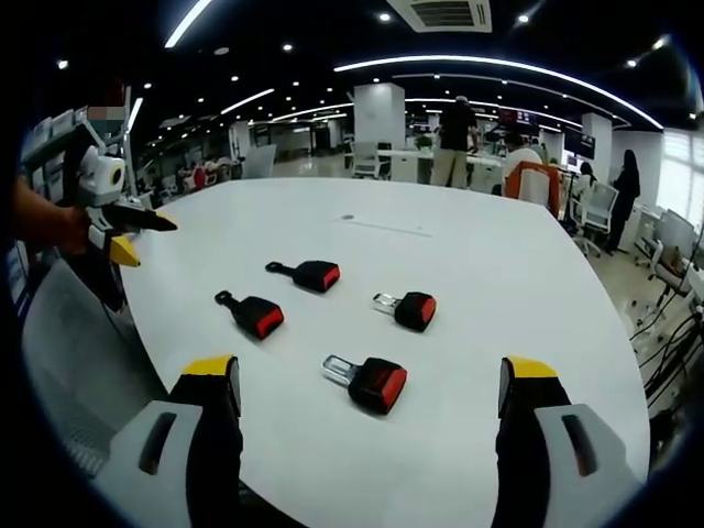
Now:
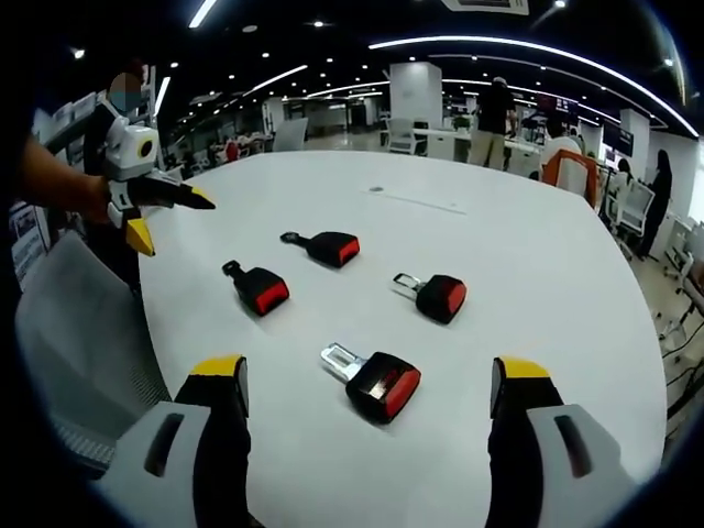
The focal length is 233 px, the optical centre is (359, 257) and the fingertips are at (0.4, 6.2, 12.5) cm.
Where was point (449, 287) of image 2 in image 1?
[421, 301]
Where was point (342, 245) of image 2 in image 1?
[325, 272]
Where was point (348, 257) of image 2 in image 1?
[330, 283]
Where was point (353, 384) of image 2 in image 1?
[353, 386]
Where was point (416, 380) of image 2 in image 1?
[403, 377]
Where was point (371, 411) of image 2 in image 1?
[371, 405]
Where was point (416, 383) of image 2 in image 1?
[404, 380]
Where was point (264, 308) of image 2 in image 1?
[264, 332]
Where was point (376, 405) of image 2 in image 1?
[375, 399]
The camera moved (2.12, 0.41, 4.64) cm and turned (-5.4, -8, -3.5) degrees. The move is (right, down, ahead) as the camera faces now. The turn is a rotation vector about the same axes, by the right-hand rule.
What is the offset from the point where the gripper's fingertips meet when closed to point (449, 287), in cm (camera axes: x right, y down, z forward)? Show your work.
In image 1: (421, 301)
Lens distortion: small
Without the rotation = (421, 301) rotated by (5.4, 8, 3.5) degrees = (454, 285)
Shift in x = 454 - 449 = 5 px, too small to triangulate
Estimated depth ≈ 24.5 cm
Right of the camera ≈ 10.1 cm
Down from the camera ≈ 3.3 cm
From the fingertips = (right, down, depth) - fingertips = (10.1, 3.3, 24.5) - (0.4, 6.2, 12.5) = (9.7, -2.9, 12.0) cm
Would the fingertips close on that exact spot? no
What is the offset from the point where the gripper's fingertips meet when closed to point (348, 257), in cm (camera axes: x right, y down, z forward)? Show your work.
In image 1: (330, 283)
Lens distortion: small
Without the rotation = (330, 283) rotated by (5.4, 8, 3.5) degrees = (362, 260)
Shift in x = 362 - 348 = 14 px
Pixels from centre = 362 - 359 = 3 px
Depth = (focal length · move right - pixels from centre · move ahead) / shift = (233 · 2.12 - 3 · 4.64) / 14 = (493.96 - 13.92) / 14 = 480.04 / 14 = 34.3 cm
Right of the camera = (x - centre x) · depth / focal length = (348 - 359) · 34.3 / 233 = -1.6 cm
Down from the camera = (y - centre y) · depth / focal length = (257 - 257) · 34.3 / 233 = 0.0 cm
From the fingertips = (right, down, depth) - fingertips = (-1.6, 0.0, 34.3) - (0.4, 6.2, 12.5) = (-2.0, -6.2, 21.8) cm
Would the fingertips close on that exact spot? no
